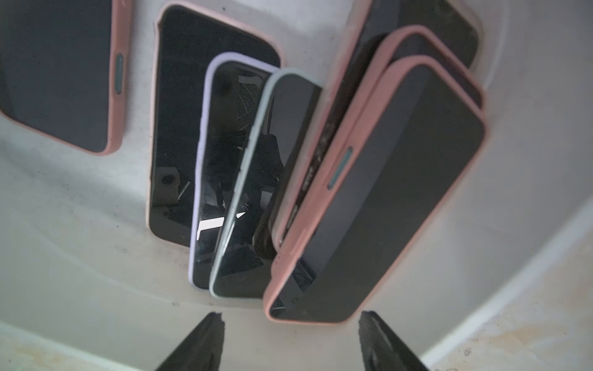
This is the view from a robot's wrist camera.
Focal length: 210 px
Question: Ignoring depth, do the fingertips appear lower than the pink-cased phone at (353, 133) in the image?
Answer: yes

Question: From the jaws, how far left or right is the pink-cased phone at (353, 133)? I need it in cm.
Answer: right 2.8 cm

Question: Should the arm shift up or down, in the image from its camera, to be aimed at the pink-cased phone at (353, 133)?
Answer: up

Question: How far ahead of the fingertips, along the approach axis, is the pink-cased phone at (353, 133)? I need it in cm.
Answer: approx. 4.0 cm

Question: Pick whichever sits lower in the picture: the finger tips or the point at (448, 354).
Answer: the point at (448, 354)

